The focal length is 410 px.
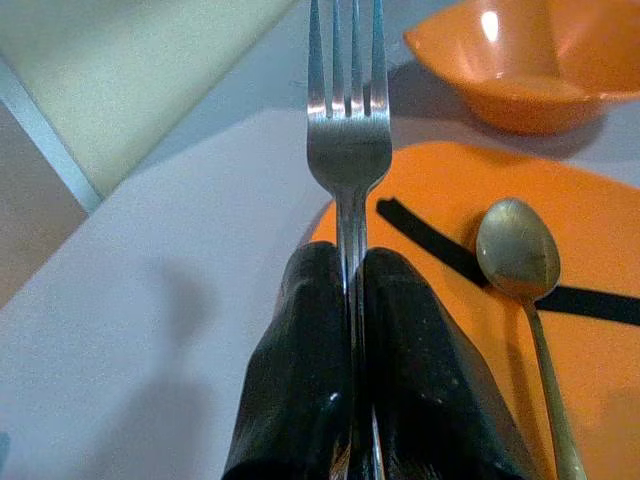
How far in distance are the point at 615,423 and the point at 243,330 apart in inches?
6.45

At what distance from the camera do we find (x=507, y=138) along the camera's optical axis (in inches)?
11.66

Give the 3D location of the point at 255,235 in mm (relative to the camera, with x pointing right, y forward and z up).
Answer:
(-41, 257, 0)

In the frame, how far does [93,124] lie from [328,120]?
0.832ft

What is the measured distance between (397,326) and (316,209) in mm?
205

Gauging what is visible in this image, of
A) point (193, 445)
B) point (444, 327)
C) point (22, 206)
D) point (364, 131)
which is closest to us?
point (444, 327)

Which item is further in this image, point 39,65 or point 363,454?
point 39,65

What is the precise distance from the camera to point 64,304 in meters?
0.235

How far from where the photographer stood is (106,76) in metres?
0.303

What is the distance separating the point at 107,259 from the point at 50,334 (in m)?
0.055

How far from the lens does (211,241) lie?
0.848ft

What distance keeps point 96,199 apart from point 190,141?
0.301ft

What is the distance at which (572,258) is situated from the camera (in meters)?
0.210

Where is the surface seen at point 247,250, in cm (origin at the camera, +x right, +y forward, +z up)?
(-4.5, 24.9, -0.9)

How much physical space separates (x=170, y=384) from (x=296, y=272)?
0.145 metres

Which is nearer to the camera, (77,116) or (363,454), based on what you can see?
(363,454)

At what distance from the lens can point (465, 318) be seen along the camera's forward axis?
0.195 m

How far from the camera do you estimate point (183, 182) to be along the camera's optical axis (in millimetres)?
310

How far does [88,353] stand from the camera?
0.210 meters

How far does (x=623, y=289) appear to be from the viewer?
0.636 ft

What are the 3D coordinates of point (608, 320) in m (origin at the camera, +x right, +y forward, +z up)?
(0.132, 0.184, -0.039)

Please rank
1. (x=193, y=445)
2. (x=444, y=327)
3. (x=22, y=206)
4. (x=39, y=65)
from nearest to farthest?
1. (x=444, y=327)
2. (x=193, y=445)
3. (x=39, y=65)
4. (x=22, y=206)

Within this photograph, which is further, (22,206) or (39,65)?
(22,206)
